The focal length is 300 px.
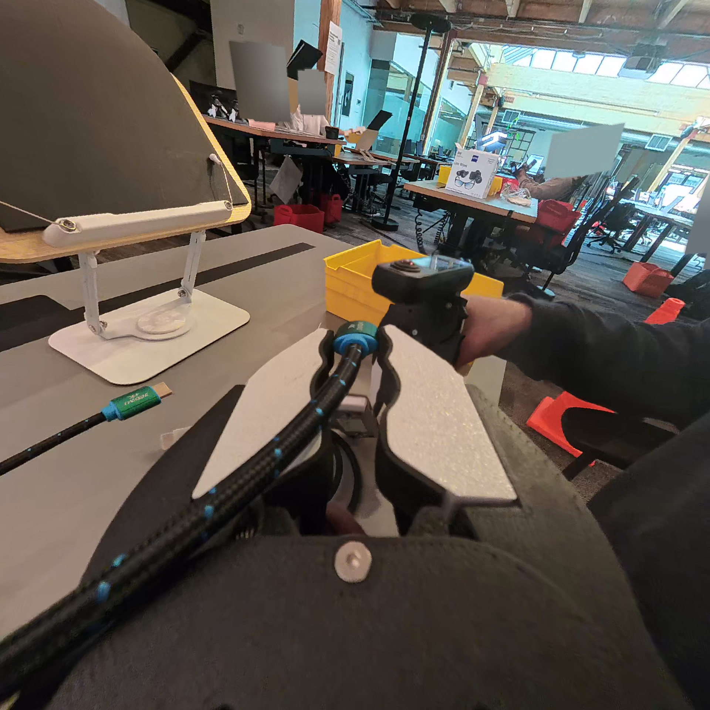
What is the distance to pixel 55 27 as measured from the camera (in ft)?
1.08

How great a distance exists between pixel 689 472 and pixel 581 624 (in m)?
0.28

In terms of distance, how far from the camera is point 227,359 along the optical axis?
1.401 feet

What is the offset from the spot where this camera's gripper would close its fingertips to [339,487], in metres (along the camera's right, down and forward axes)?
(-0.016, 0.146, 0.162)

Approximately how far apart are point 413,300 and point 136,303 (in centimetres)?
48.0

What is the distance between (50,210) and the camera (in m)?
0.27

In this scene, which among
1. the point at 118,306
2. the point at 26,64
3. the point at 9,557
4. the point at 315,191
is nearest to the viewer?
the point at 9,557

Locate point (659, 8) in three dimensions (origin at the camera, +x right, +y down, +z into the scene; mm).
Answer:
(4112, -4671, 4017)

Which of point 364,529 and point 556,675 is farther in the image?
point 364,529

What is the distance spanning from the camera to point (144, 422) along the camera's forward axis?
326mm

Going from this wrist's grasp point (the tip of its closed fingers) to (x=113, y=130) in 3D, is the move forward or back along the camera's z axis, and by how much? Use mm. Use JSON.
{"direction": "forward", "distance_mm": 195}

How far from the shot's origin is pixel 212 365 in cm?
41.2

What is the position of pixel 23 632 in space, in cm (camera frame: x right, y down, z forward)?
(-5.0, 4.1, 4.5)

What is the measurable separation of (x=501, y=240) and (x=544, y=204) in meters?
0.38

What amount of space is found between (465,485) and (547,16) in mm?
7877

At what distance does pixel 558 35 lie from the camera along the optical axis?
486.4 cm

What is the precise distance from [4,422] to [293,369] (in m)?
0.39

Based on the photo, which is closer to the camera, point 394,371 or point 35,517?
point 394,371

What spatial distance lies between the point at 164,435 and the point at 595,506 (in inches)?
16.28

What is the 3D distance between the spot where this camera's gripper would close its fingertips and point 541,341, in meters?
0.28

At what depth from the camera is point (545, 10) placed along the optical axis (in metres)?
4.78

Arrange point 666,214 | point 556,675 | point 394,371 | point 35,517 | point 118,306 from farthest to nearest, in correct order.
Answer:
point 666,214, point 118,306, point 35,517, point 394,371, point 556,675

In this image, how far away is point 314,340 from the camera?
115 millimetres

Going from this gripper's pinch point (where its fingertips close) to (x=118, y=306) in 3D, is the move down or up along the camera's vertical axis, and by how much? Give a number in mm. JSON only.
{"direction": "up", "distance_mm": 68}

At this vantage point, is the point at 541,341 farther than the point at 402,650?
Yes

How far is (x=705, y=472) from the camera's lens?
0.21 metres

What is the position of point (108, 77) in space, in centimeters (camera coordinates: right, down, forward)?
(-29.2, -32.9, 35.3)
